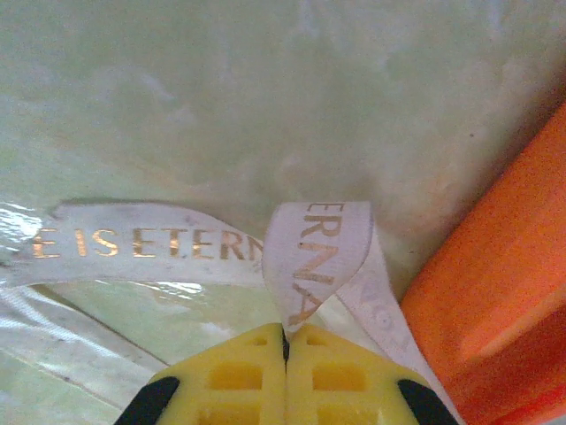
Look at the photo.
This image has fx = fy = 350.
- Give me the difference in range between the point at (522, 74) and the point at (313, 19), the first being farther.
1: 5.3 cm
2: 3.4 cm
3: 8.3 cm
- 2
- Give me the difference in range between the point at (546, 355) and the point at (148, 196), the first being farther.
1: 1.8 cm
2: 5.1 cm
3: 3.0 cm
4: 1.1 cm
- 3
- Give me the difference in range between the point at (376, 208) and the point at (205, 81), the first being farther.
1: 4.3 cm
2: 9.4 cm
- 1
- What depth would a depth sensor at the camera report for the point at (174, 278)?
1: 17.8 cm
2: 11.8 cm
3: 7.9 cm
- 2
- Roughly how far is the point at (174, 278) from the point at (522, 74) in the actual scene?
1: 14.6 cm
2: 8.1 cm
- 1
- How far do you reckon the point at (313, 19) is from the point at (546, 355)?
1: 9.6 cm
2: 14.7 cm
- 2
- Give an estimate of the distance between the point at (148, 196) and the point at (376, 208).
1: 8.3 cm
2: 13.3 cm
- 1
